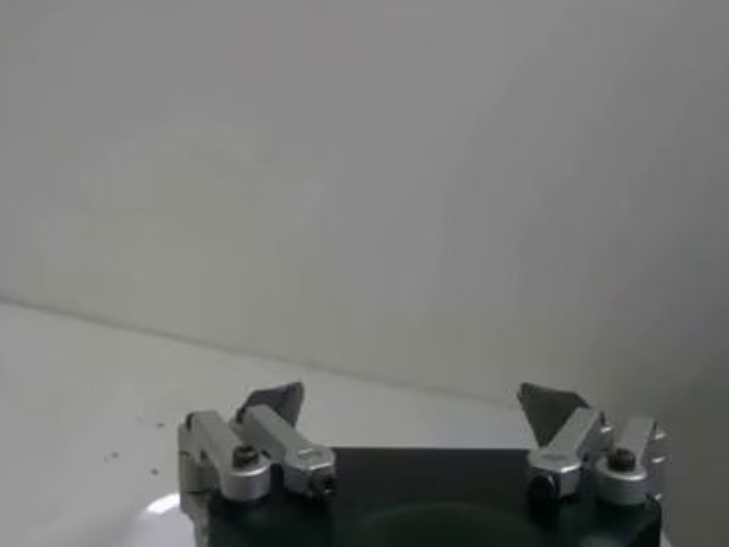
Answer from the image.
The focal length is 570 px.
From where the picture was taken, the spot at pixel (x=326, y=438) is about 44.8 cm away.
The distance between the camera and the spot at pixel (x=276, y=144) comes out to 51.3 cm.
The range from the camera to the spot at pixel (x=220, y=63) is 50.2 cm.
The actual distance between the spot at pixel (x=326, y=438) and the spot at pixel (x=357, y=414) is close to 5.3 cm.
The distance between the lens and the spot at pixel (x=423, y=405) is 52.8 cm.
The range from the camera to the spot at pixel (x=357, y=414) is 49.4 cm.
